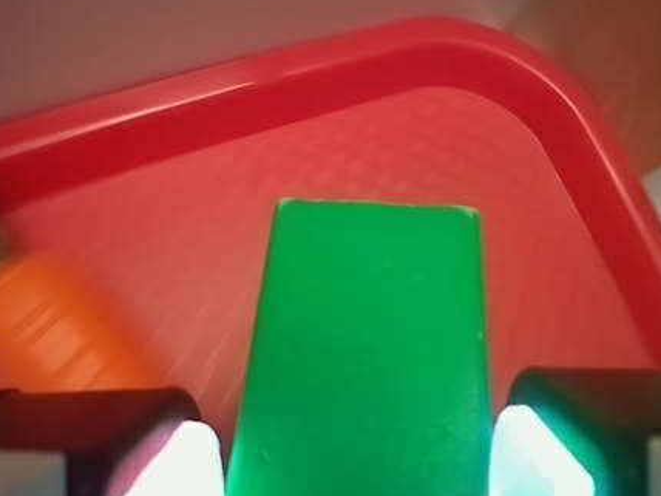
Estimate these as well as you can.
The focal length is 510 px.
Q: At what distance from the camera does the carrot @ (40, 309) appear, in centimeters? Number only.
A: 11.9
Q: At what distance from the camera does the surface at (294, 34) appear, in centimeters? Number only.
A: 15.2
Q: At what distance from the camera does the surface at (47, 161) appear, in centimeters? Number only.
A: 13.8
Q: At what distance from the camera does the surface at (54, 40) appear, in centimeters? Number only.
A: 11.7
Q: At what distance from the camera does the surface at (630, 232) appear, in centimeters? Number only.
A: 16.2
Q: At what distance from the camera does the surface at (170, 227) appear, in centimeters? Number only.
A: 14.7
